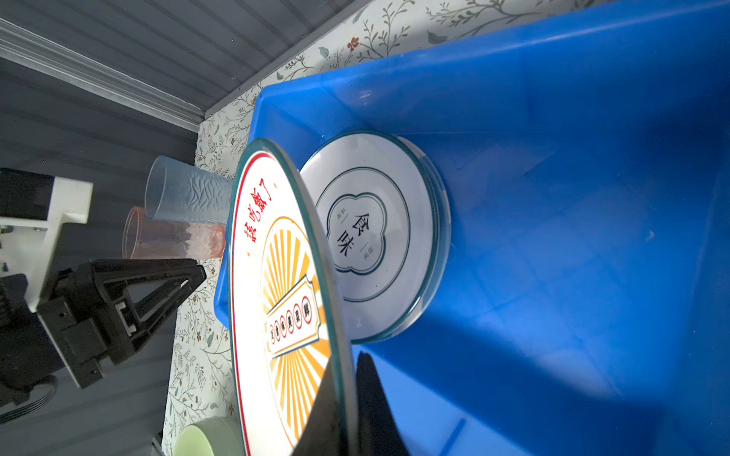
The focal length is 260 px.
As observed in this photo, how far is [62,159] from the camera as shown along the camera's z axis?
50.2cm

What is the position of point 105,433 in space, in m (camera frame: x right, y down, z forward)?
(-0.512, 0.413, 0.532)

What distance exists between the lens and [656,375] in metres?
0.145

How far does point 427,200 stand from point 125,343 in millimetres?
266

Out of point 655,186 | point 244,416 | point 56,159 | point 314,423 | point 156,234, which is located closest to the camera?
point 314,423

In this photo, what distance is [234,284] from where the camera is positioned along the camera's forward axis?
22.7 centimetres

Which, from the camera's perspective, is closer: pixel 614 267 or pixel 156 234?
pixel 614 267

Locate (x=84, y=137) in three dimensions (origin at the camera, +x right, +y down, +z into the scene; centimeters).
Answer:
(-55.2, -16.5, 52.7)

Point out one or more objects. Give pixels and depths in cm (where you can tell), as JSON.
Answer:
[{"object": "dark ring", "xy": [375, 236]}, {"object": "orange sunburst plate", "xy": [276, 295], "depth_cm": 17.3}]

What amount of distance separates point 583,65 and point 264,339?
0.819 ft

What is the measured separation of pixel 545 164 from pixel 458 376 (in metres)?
0.169

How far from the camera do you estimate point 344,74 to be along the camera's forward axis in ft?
0.655

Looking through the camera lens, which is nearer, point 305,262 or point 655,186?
point 305,262

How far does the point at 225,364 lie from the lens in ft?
1.441

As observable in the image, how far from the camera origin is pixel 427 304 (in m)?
0.214

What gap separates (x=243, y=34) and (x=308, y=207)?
1.647 feet

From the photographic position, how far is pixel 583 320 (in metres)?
0.166

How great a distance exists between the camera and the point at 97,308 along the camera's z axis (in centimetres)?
19.4
